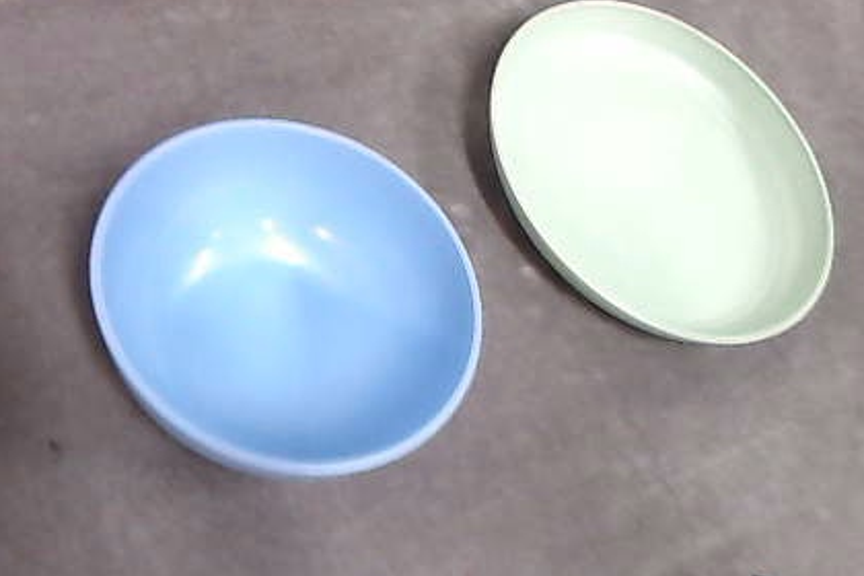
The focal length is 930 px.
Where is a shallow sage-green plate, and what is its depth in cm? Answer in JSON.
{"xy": [659, 169], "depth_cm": 49.7}
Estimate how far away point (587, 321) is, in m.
0.44
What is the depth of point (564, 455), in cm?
40.8
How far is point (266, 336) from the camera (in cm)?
36.1
